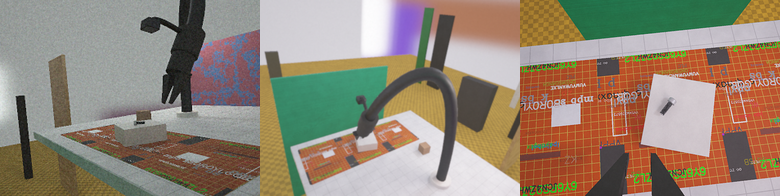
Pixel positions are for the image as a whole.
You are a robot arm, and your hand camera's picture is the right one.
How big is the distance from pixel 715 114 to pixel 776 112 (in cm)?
10.9

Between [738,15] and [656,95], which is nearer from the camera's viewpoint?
[656,95]

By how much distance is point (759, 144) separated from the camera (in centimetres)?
26.3

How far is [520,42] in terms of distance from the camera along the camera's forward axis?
1.18 m

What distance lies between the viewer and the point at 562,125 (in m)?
0.27

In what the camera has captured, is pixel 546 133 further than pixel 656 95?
Yes

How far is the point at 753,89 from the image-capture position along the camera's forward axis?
28.4cm

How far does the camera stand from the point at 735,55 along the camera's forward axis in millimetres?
299

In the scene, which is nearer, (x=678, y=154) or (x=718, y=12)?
(x=678, y=154)

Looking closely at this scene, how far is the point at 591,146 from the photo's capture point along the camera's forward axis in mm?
263

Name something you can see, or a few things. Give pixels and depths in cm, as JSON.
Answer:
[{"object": "box", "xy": [680, 117], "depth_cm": 23.2}, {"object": "bolt", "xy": [668, 105], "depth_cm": 22.6}]

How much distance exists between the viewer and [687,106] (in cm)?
23.5

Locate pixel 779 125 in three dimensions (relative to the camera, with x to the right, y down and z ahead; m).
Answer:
(0.226, 0.049, 0.270)

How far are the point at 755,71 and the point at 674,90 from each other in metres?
0.17

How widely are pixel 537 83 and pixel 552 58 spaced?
54mm

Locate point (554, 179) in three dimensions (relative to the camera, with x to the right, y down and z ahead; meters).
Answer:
(-0.155, 0.132, 0.252)

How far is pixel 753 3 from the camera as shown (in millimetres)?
1254
